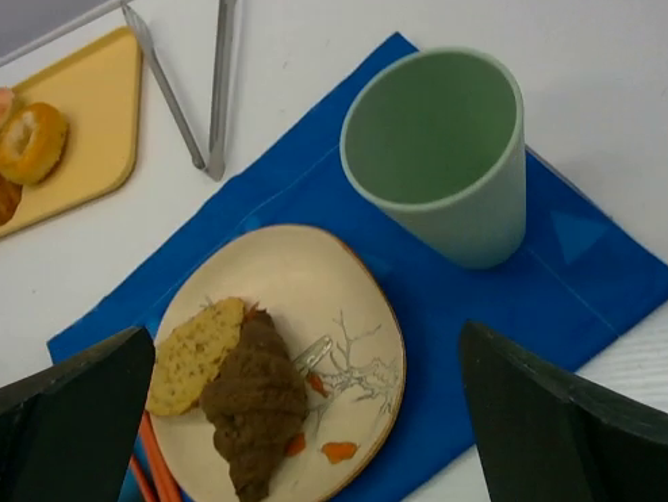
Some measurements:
If I'm looking through this camera, how far away is the surface at (260, 23), in cm?
53.0 centimeters
How much more remote from the camera is the surface at (578, 180) than the surface at (114, 421), in cm?
22.1 centimeters
Could you tell me how far apart the surface at (260, 23) and the surface at (110, 199) really are, in cm?
23.0 centimeters
Of the surface at (175, 430) and the surface at (103, 173), which one is farther from the camera?
the surface at (103, 173)
Depth of the surface at (115, 211) from the viewer, in cm?
52.4 centimeters
If you stretched a string from the surface at (114, 421) straight to the surface at (103, 173), how long would it be, in cm?
48.3 centimeters
How far is the surface at (578, 180) from the surface at (115, 211), in cm?
41.3 centimeters
